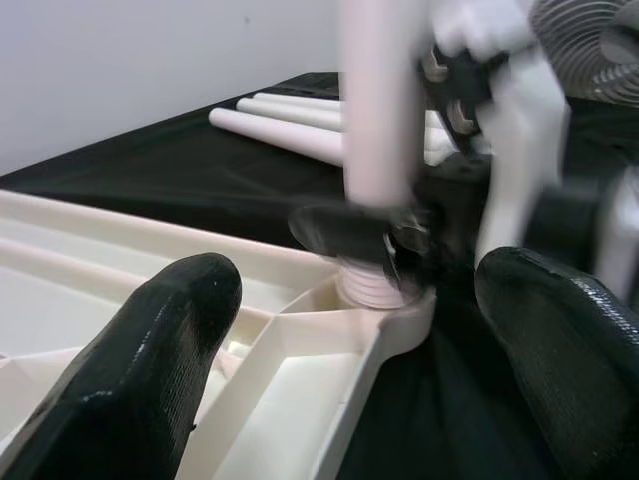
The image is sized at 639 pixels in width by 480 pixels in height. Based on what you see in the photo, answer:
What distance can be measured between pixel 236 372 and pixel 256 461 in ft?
0.124

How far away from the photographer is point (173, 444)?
6.6cm

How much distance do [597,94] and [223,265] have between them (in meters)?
0.650

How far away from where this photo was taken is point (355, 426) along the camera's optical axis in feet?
0.620

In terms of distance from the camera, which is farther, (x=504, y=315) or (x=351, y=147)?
(x=351, y=147)

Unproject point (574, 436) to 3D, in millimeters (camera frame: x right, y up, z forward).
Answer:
(43, -34, 69)

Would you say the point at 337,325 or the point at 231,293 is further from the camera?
the point at 337,325

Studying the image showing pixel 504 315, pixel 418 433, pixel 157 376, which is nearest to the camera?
pixel 157 376

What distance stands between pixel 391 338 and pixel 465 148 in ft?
0.340

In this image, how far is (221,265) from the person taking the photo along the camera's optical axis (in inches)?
3.69

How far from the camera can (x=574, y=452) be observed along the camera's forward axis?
6.9cm

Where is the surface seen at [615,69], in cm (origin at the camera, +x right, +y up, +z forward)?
(38.1, 22.3, 53.0)

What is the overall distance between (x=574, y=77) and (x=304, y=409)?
1.927ft

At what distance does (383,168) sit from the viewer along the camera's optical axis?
0.546 ft

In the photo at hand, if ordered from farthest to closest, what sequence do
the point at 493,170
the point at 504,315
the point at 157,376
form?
1. the point at 493,170
2. the point at 504,315
3. the point at 157,376

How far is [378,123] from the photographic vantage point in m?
0.159

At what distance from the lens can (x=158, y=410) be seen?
2.39 inches

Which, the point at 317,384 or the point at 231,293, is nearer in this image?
the point at 231,293

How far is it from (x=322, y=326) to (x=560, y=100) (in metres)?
0.139

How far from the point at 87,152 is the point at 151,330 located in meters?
0.602

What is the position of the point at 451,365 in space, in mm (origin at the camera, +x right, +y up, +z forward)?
(67, -67, 214)

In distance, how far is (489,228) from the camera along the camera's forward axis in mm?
141

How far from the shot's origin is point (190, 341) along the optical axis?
73 millimetres
